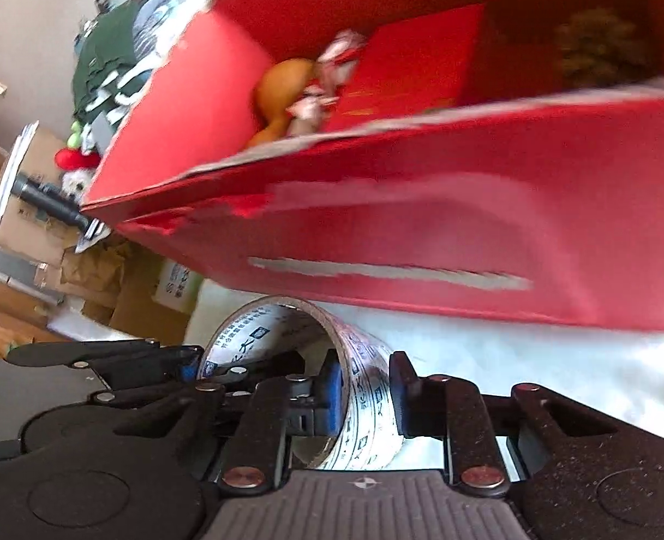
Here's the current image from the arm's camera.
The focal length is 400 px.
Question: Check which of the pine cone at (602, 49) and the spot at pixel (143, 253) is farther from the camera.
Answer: The spot at pixel (143, 253).

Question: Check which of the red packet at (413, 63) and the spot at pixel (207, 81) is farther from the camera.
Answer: The spot at pixel (207, 81).

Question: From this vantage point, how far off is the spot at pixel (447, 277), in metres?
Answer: 0.139 metres.

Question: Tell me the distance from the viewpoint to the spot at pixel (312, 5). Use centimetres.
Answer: 24.4 centimetres.

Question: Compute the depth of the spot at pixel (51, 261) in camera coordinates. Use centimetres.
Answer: 98.5 centimetres.

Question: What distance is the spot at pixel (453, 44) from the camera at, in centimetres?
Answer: 19.4 centimetres.

